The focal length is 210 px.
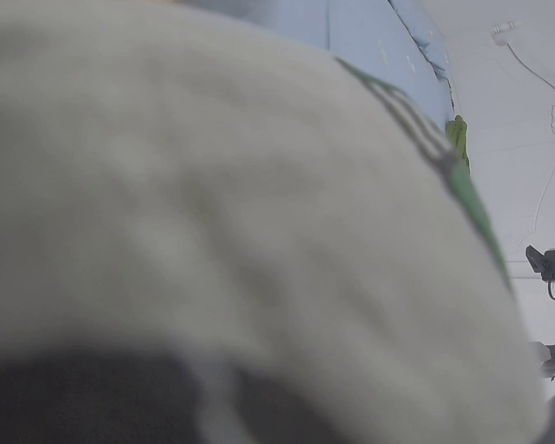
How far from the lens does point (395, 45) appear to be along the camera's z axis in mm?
327

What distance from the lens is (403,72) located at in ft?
1.091

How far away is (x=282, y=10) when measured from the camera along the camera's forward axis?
137 millimetres

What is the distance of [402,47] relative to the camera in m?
0.359

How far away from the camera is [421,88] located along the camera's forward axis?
1.350 ft

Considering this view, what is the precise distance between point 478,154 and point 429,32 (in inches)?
25.66

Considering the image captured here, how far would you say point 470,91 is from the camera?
0.752m

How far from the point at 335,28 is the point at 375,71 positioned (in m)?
0.094

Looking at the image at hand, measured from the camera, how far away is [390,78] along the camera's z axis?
0.280 m

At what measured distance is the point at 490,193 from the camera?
722 mm

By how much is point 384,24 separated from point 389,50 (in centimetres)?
8.9

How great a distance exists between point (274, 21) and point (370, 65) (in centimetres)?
17.9

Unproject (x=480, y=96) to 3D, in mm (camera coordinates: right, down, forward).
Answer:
(1056, -641, 713)

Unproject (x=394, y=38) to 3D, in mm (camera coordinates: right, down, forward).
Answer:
(255, -407, 333)

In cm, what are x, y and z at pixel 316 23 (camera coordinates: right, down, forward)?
(3.7, -20.6, 16.6)

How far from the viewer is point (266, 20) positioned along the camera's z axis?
0.417 ft
